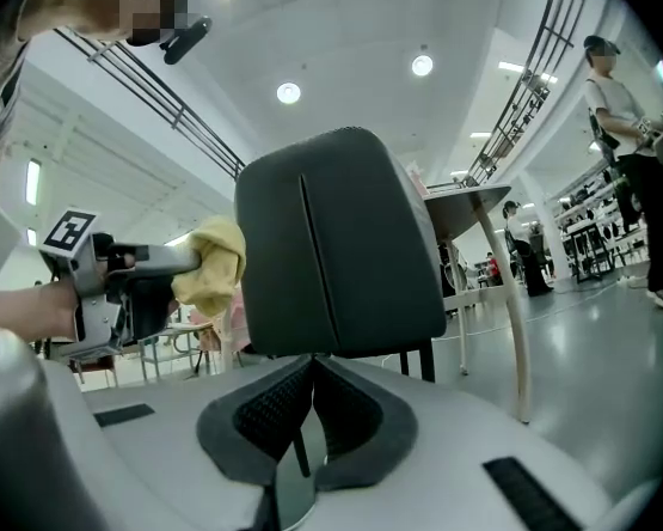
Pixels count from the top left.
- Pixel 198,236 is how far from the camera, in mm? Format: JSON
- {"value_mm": 185}
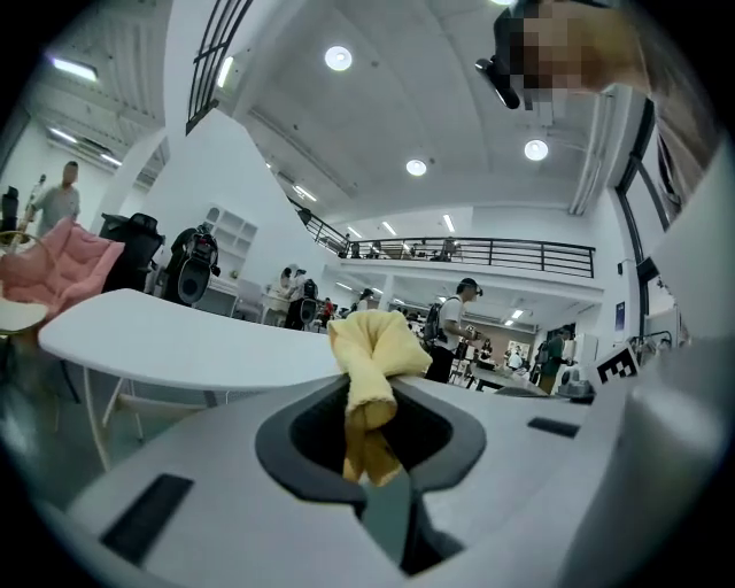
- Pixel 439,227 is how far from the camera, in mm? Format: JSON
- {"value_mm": 7274}
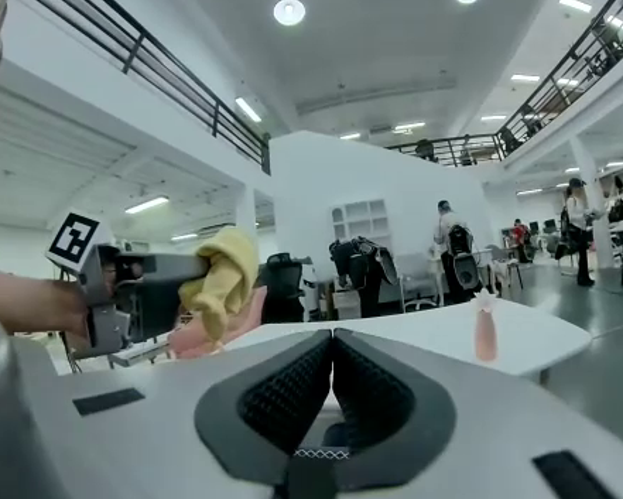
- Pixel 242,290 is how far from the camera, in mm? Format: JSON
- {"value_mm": 269}
